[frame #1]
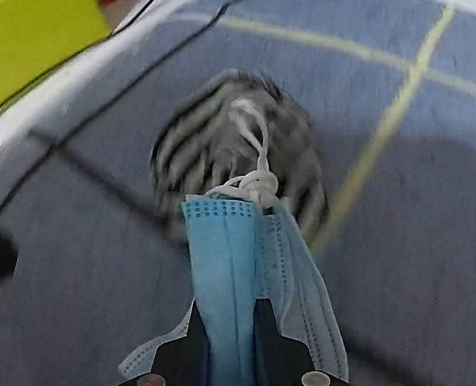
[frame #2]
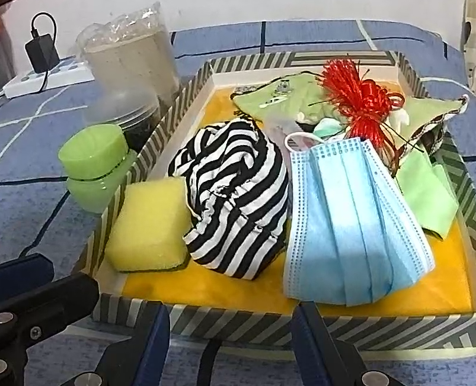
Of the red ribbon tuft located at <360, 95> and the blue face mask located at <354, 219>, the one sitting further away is the red ribbon tuft.
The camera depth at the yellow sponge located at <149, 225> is twenty-one centimetres.
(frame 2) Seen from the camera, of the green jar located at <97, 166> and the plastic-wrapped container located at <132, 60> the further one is the plastic-wrapped container.
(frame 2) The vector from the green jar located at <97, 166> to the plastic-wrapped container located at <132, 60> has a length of twelve centimetres.
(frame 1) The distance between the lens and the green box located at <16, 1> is twenty-five centimetres.
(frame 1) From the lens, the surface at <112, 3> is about forty centimetres away.
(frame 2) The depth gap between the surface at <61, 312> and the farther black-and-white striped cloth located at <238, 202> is seven centimetres.
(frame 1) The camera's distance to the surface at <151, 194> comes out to seventeen centimetres.
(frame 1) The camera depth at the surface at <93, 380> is twelve centimetres.
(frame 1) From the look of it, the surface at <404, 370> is ten centimetres from the camera.
